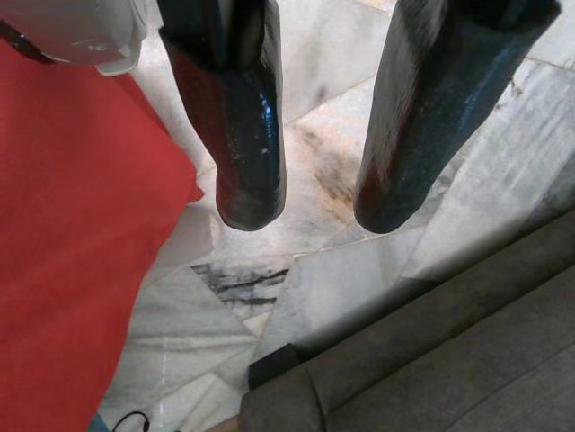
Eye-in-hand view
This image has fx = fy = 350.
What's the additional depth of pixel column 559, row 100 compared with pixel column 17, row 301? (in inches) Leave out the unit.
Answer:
19.1
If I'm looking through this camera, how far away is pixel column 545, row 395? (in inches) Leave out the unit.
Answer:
21.3
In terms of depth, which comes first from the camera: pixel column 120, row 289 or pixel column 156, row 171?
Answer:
pixel column 120, row 289
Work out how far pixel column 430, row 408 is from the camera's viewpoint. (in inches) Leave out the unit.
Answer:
22.9
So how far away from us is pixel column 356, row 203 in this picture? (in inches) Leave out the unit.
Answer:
4.0
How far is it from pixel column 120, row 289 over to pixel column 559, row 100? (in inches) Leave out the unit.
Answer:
35.0
